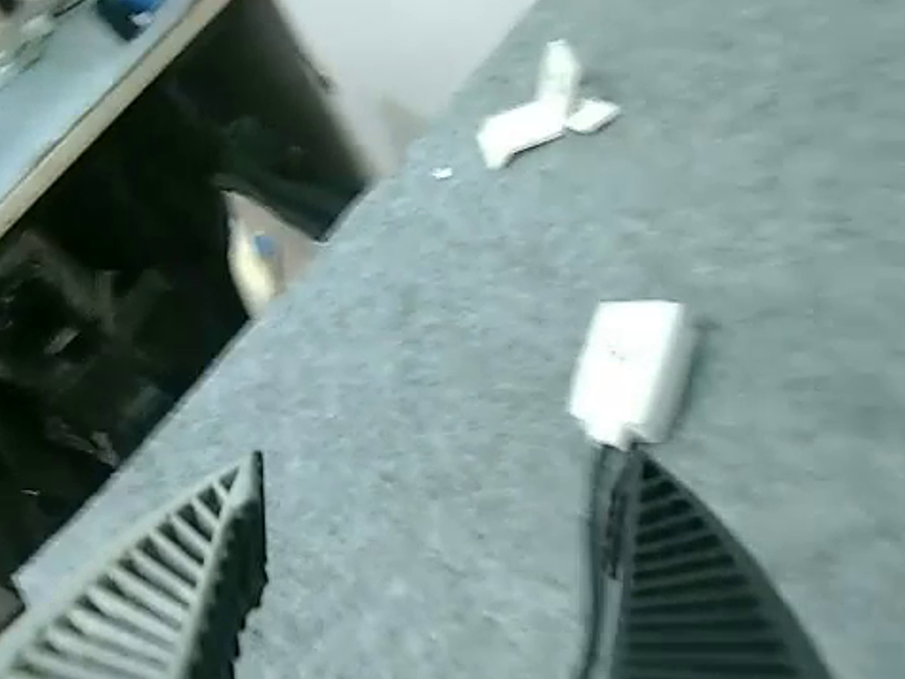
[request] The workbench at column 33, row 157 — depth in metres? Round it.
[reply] 1.15m
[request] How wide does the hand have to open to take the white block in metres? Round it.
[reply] 0.04m
